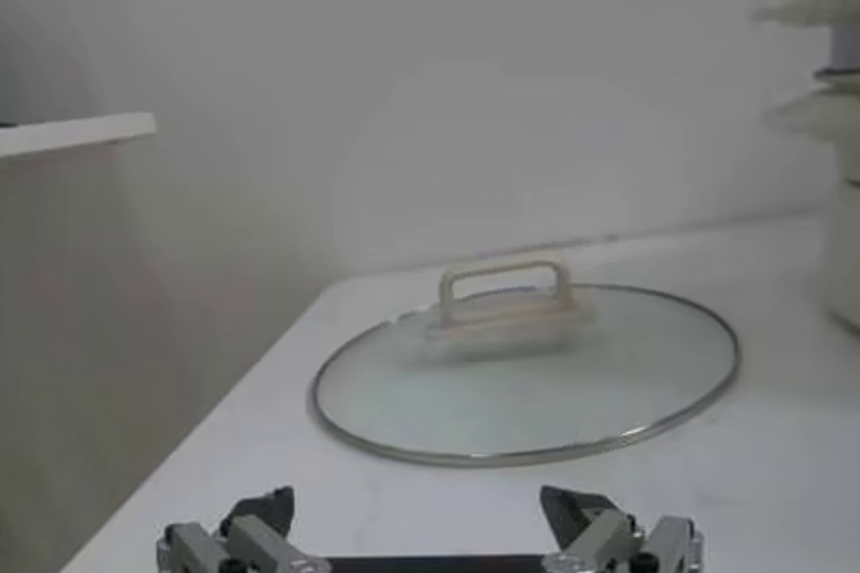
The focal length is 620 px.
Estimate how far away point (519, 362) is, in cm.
42.6
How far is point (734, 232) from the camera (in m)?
0.622
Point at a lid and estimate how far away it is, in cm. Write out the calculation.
Pixel: (525, 374)
Edge pixels: (314, 387), (736, 338)
Apparent size = √((736 - 314)² + (387 - 338)²) = 425 px
True size ≈ 28.2 cm
Depth = focal length × true size / apparent size = 620 × 28.2 / 425 = 41.1 cm
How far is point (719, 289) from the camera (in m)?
0.486
